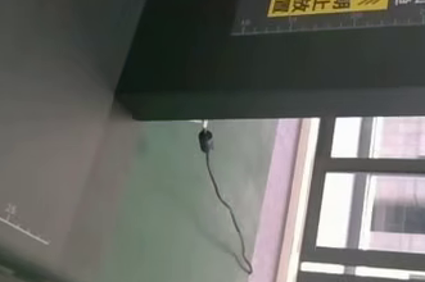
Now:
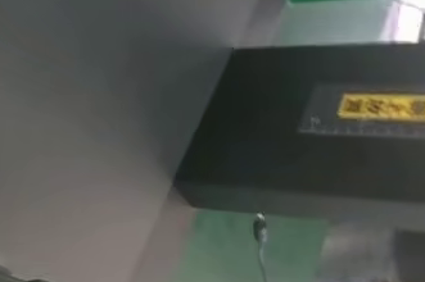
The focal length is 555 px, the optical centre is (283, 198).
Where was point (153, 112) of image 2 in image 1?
[84, 27]
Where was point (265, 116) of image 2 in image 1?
[197, 24]
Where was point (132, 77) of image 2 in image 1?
out of view
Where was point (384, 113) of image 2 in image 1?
[311, 9]
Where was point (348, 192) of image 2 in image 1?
[283, 87]
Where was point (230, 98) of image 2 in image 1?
[161, 10]
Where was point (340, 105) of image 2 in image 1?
[270, 6]
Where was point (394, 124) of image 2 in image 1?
[321, 19]
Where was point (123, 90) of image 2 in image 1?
[51, 5]
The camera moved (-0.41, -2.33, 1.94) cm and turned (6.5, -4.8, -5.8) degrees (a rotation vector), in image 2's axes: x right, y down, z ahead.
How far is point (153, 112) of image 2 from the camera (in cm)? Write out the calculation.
Same point in image 1: (84, 27)
Lens distortion: small
With the camera's turn undone = (84, 27) rotated by (-6.5, 4.8, 5.8) degrees = (154, 81)
Shift in y = 81 - 112 = -31 px
Pixels from centre = 81 - 198 = -117 px
Depth = (focal length * move down - pixels from centre * move ahead) / shift = (555 * (-2.33) - (-117) * 1.94) / (-31) = (-1293.15 - (-226.98)) / (-31) = -1066.17 / (-31) = 34.4 cm
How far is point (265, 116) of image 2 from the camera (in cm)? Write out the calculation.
Same point in image 1: (197, 24)
Lens distortion: small
With the camera's turn undone = (197, 24) rotated by (-6.5, 4.8, 5.8) degrees = (260, 87)
Shift in y = 87 - 116 = -29 px
Pixels from centre = 87 - 198 = -111 px
Depth = (focal length * move down - pixels from centre * move ahead) / shift = (555 * (-2.33) - (-111) * 1.94) / (-29) = (-1293.15 - (-215.34)) / (-29) = -1077.81 / (-29) = 37.2 cm
